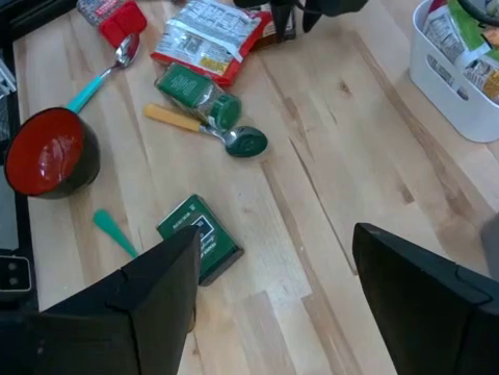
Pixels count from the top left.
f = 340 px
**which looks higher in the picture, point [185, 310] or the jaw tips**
The jaw tips are higher in the picture.

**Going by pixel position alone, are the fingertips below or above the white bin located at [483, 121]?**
The fingertips appear below the white bin located at [483, 121] in the image.

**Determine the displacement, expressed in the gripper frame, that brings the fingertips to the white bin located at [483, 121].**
19.8 cm right, 0.3 cm up and 20.7 cm forward, gripper frame.

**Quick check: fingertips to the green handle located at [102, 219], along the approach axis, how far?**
Looks like 28.5 cm.

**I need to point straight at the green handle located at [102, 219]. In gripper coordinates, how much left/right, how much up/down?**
In the gripper frame, pointing the fingers straight at the green handle located at [102, 219] calls for a shift of 19.8 cm left and 13.3 cm down.

